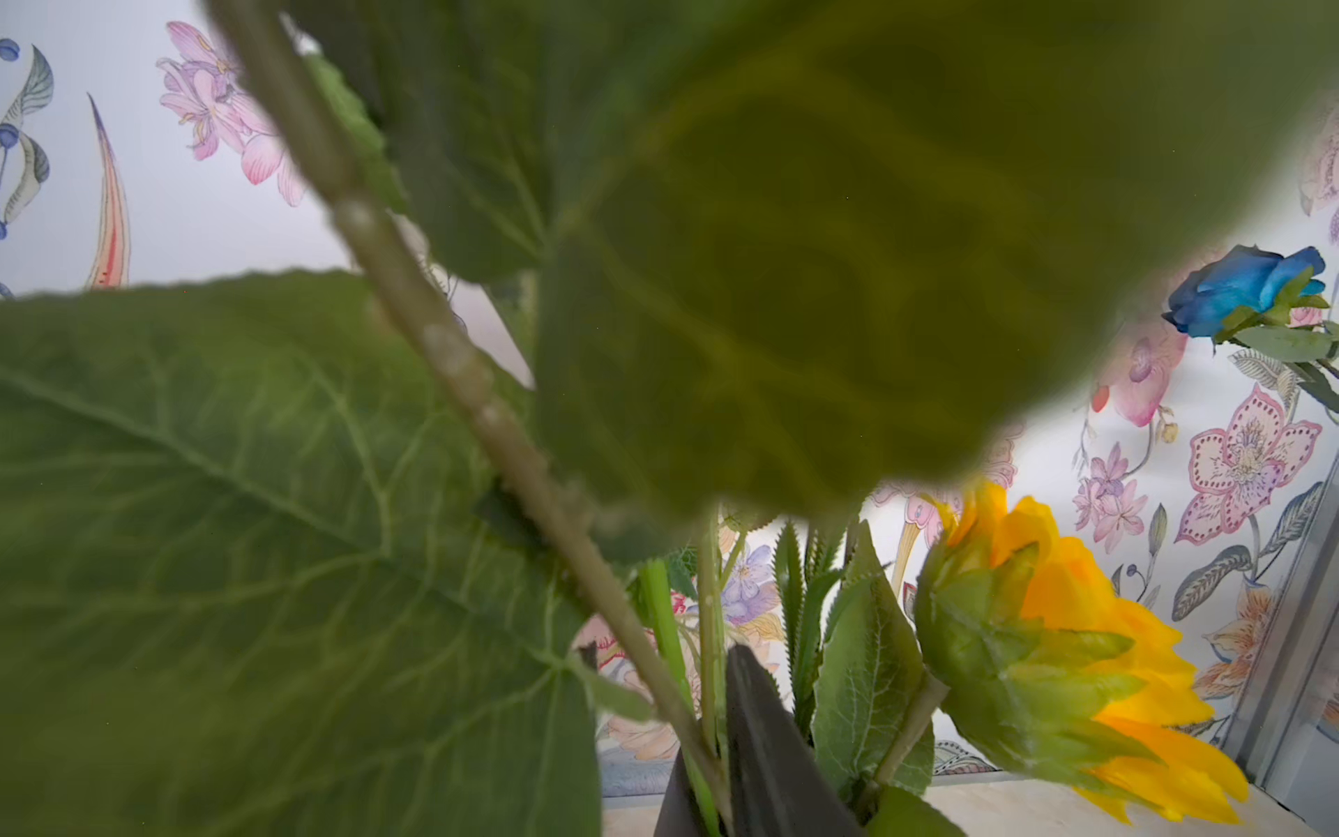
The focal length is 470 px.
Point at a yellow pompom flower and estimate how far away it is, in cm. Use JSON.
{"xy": [1057, 664], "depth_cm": 11.6}
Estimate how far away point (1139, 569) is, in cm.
45.5
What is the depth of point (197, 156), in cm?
24.8
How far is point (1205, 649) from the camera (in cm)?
49.8
